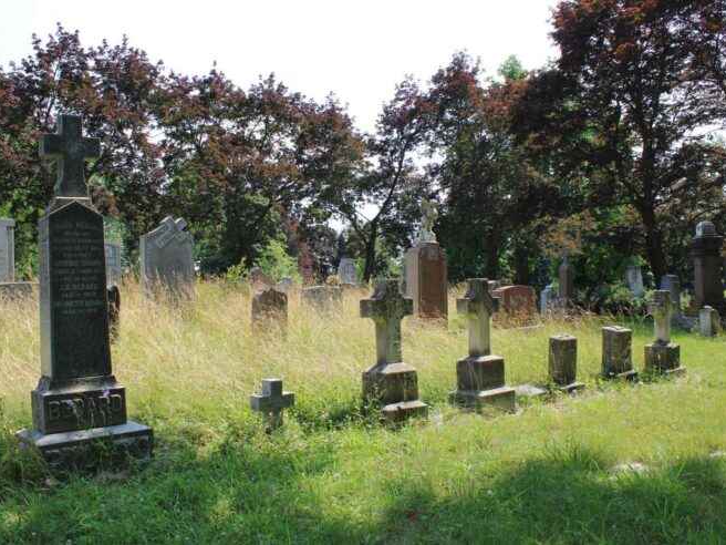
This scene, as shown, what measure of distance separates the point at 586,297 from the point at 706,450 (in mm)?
21106

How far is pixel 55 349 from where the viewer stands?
16.3ft

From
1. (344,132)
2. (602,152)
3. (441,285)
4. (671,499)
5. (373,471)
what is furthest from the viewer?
(344,132)

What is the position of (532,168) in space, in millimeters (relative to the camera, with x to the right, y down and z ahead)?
(7404, -4513, 28287)

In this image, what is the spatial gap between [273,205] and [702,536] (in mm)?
26191

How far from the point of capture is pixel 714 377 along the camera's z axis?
8676mm

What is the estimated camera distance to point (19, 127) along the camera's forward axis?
71.6 ft

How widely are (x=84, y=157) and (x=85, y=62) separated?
2073cm

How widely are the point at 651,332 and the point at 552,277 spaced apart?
18.7 m

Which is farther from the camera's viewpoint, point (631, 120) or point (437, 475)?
point (631, 120)

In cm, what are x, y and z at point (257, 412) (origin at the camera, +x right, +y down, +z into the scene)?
(-91, 121, 556)

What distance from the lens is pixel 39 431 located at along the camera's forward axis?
4798 millimetres

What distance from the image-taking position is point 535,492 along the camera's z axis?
3.95 meters

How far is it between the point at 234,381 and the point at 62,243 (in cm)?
214

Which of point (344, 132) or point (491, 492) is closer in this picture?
point (491, 492)

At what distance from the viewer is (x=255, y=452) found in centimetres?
498

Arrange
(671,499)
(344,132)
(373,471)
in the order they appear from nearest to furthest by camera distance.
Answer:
(671,499)
(373,471)
(344,132)

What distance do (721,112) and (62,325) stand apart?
776 inches

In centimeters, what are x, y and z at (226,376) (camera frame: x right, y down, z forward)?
(-138, 104, 648)

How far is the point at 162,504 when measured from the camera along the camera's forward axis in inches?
156

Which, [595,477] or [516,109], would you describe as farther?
[516,109]

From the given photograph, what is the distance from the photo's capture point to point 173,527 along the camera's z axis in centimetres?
357

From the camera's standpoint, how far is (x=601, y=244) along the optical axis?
23449mm
